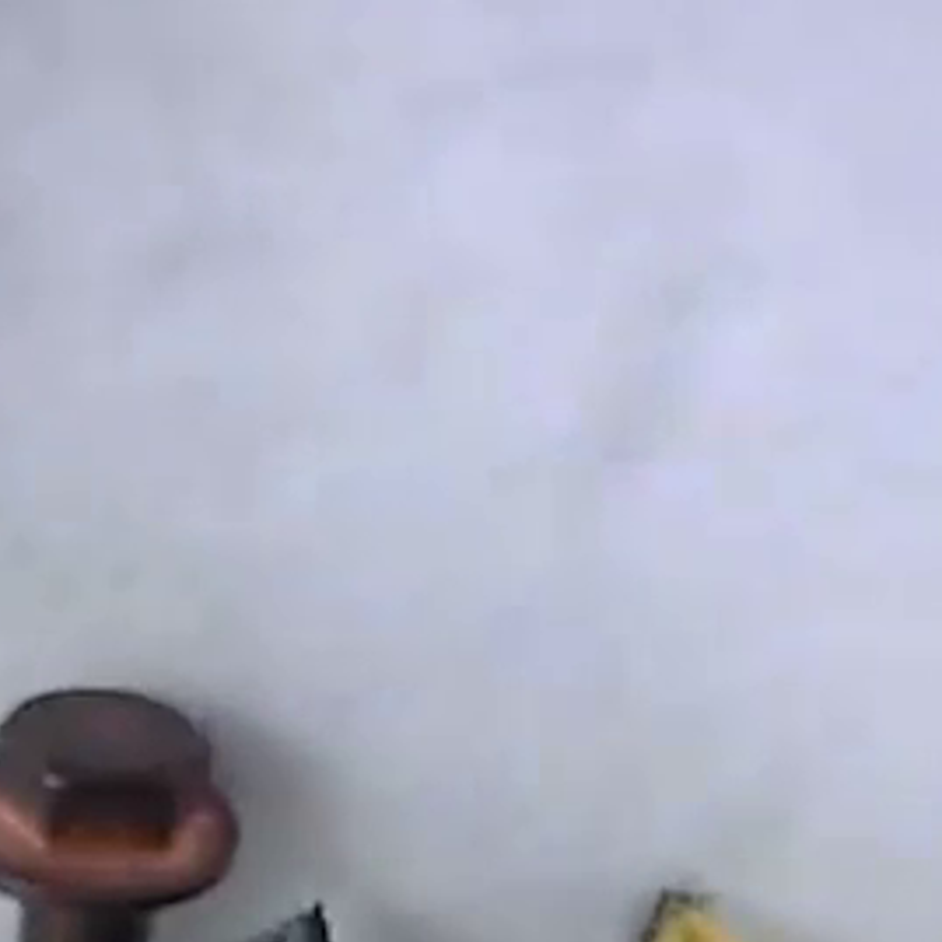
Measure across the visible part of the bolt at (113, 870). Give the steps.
True size ≈ 1.8 cm
Edge pixels: (11, 895), (236, 841)
Apparent size = √((236 - 11)² + (895 - 841)²) = 231 px
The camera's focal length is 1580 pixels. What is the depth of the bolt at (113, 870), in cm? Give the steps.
Depth = focal length · true size / apparent size = 1580 · 1.8 / 231 = 12.3 cm
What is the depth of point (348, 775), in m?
0.130
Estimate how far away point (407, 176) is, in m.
0.115
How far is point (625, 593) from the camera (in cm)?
12.1
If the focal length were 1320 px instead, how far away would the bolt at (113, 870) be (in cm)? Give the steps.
Depth = focal length · true size / apparent size = 1320 · 1.8 / 231 = 10.3 cm
